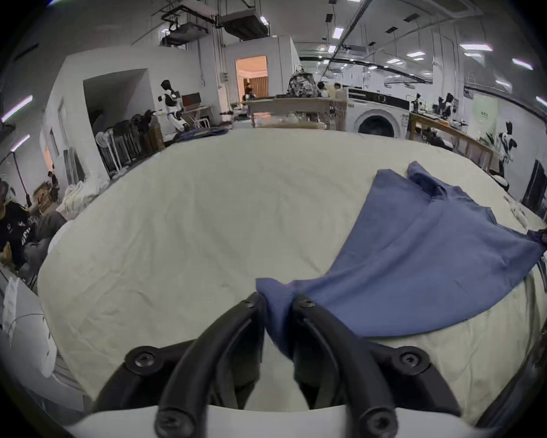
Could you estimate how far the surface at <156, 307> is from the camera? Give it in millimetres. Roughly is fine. The depth is 159 mm.
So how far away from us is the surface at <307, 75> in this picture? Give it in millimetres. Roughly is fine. It's roughly 1169 mm from the lens.
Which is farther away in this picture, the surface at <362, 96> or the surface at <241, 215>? The surface at <362, 96>, it's more distant.
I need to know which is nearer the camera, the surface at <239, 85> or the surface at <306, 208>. Should be the surface at <306, 208>.
